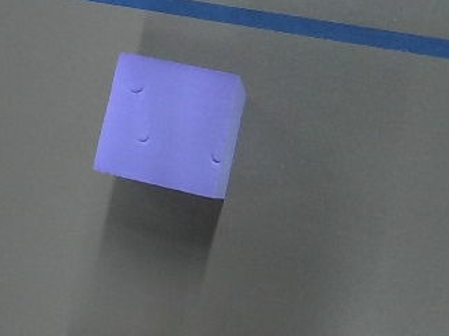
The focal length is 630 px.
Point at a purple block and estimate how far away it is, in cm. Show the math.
Position in the image: (171, 124)
Edge pixels: (158, 185), (184, 64)
Span in pixels = sqrt((184 - 158)^2 + (185 - 64)^2) = 124 px
Real span ≈ 5.9 cm
Depth = focal length * real span / span in pixels = 630 * 5.9 / 124 = 30.0 cm
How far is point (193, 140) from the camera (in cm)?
29.9
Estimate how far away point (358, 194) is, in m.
0.34
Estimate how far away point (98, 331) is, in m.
0.36
